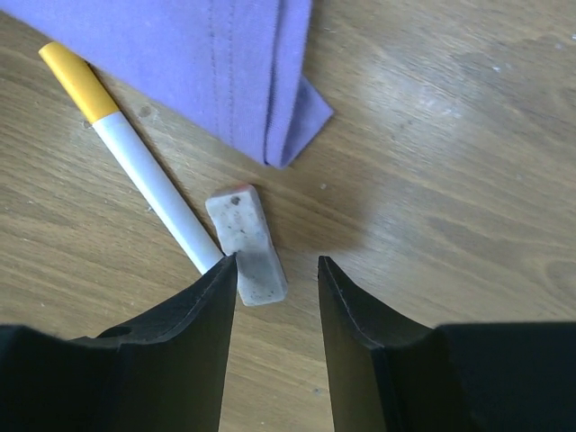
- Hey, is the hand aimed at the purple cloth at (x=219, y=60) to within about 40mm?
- nope
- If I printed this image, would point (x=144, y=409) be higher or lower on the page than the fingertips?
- Lower.
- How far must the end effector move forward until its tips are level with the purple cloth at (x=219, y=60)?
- Approx. 3.4cm.
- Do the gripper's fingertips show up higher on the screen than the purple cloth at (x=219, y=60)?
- Nope.
